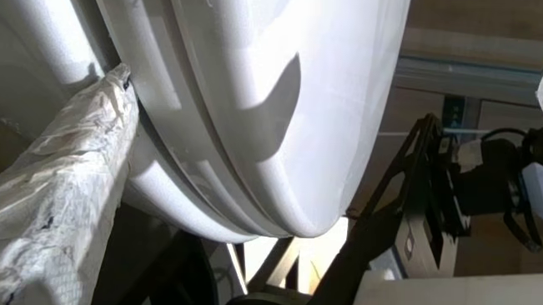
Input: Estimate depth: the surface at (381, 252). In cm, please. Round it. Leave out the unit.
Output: 46
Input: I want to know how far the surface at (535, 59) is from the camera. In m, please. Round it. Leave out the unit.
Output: 1.12
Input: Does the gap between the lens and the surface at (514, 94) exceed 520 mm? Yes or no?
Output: yes
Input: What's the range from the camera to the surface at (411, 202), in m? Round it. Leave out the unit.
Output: 0.53
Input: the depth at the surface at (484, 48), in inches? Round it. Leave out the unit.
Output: 46
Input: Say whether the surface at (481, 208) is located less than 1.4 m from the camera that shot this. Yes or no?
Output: yes
